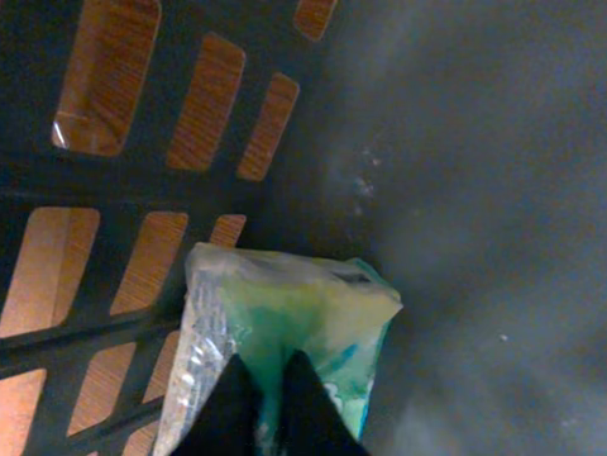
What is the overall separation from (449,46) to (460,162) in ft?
0.094

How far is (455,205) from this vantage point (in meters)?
0.105

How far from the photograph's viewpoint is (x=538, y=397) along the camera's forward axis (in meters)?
0.101

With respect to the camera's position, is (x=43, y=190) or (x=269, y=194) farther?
(x=269, y=194)

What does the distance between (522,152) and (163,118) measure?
0.266ft

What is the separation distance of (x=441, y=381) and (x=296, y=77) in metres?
0.089

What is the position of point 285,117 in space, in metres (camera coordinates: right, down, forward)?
(-0.005, -0.031, 0.115)

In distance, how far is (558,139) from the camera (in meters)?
0.096

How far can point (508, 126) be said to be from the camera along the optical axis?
0.100 m

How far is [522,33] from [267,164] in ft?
0.226

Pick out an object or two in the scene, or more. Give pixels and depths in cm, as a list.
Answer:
- basket (152,190): 8.7 cm

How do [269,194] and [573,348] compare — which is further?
[269,194]

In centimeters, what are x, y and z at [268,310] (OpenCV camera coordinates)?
(-0.7, 1.7, 8.5)

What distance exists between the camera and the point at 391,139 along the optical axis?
11.0 cm

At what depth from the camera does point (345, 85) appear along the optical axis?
0.112 metres

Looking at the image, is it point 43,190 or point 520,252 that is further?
point 520,252

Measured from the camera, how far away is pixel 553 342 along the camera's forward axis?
3.90 inches

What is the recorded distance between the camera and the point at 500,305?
103 mm
